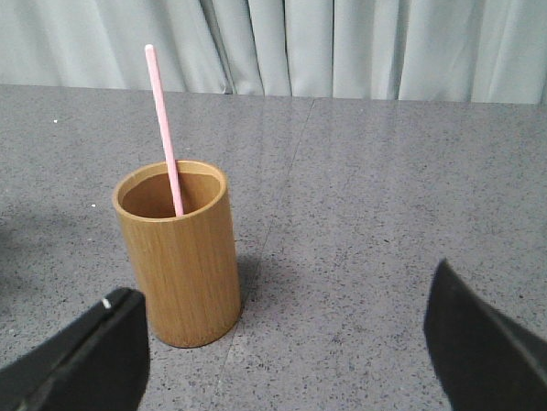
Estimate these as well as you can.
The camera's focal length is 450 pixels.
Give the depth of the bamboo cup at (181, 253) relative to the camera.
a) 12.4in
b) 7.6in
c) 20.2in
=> a
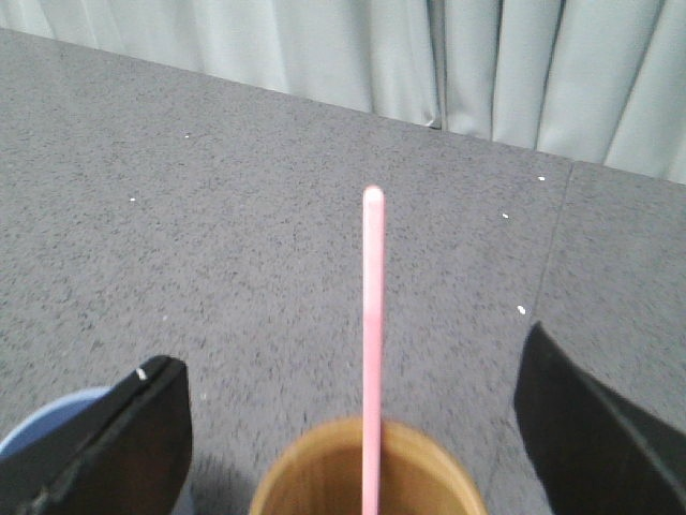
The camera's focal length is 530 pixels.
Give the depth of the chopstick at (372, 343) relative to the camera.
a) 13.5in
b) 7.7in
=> b
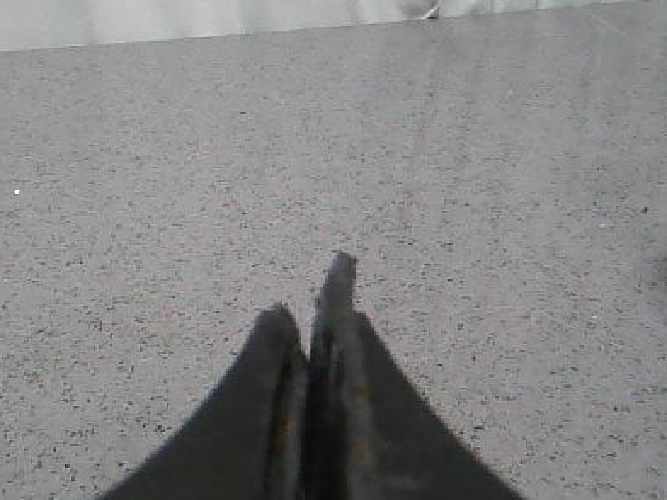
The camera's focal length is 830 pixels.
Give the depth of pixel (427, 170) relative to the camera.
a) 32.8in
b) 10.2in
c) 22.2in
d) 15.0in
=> c
